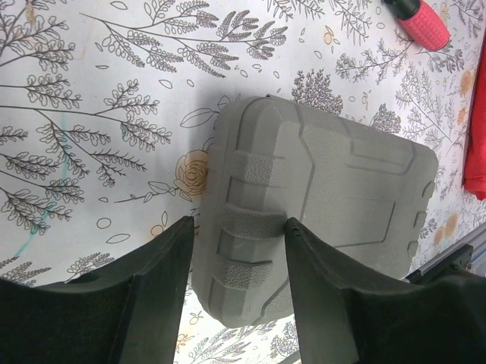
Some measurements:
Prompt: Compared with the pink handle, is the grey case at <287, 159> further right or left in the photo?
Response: left

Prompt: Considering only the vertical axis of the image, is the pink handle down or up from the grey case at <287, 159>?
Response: up

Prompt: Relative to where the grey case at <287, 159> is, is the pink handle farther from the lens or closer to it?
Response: farther

